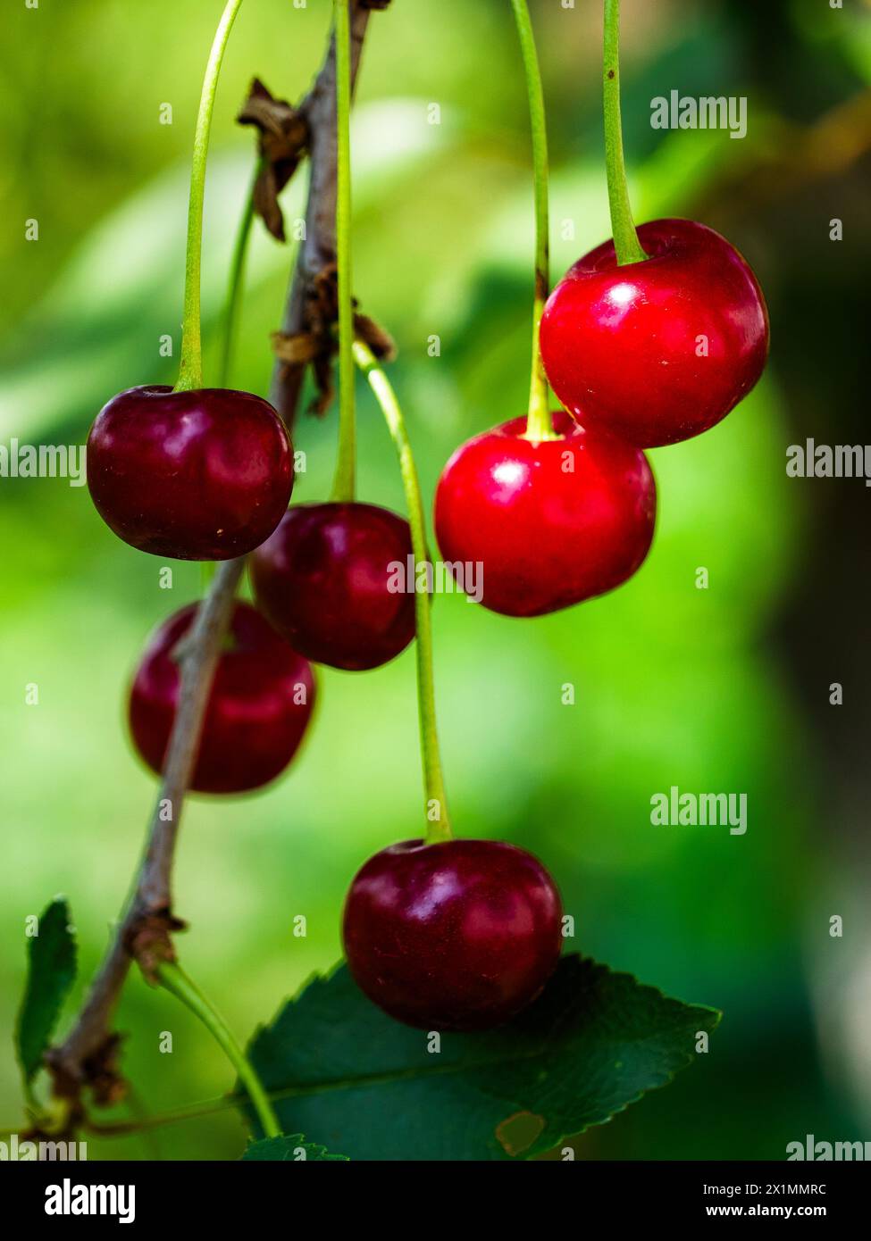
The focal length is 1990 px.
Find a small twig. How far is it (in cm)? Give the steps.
Pixel: (161, 842)
Edge pixels: (75, 1091), (235, 562)
Apparent size = √((235 − 75)² + (1091 − 562)²) = 553 px
Physical size ≈ 5.8 cm
Depth = focal length × physical size / apparent size = 1990 × 5.8 / 553 = 20.9 cm
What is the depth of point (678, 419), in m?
0.17
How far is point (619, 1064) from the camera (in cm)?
19.0
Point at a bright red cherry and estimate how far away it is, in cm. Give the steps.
Pixel: (657, 334)
Edge pixels: (558, 396), (754, 277)
Apparent size = √((754 − 558)² + (396 − 277)²) = 229 px
Physical size ≈ 2.0 cm
Depth = focal length × physical size / apparent size = 1990 × 2.0 / 229 = 17.4 cm
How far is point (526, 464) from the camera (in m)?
0.19
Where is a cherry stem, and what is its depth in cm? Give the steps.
Pixel: (420, 601)
Edge pixels: (361, 340), (447, 839)
Apparent size = √((447 − 361)² + (839 − 340)²) = 506 px
Physical size ≈ 4.8 cm
Depth = focal length × physical size / apparent size = 1990 × 4.8 / 506 = 18.9 cm
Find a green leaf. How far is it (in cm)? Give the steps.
Pixel: (473, 1071)
Edge pixels: (269, 1086), (716, 1023)
Apparent size = √((716 − 269)² + (1086 − 1023)²) = 451 px
Physical size ≈ 4.6 cm
Depth = focal length × physical size / apparent size = 1990 × 4.6 / 451 = 20.3 cm
